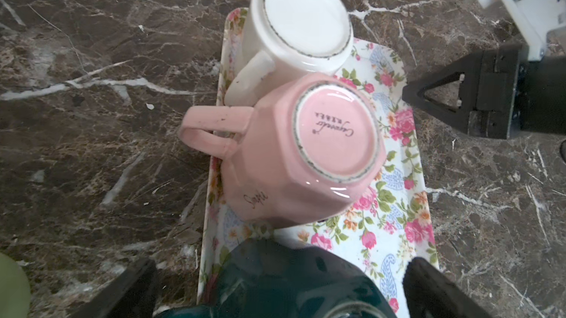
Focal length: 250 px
Prompt: Does the pink mug seen at (305, 154) fail to be nearer the lens than the white mug seen at (297, 21)?
Response: No

Prompt: If this were one lens of a stereo pair, which would show the larger disparity between left and right images: the pink mug seen at (305, 154) or the white mug seen at (297, 21)?
Response: The pink mug

Prompt: If the image centre were the origin and the x-axis pointed right, would the floral tray seen at (403, 209)'s x value be negative or positive?
Response: Positive

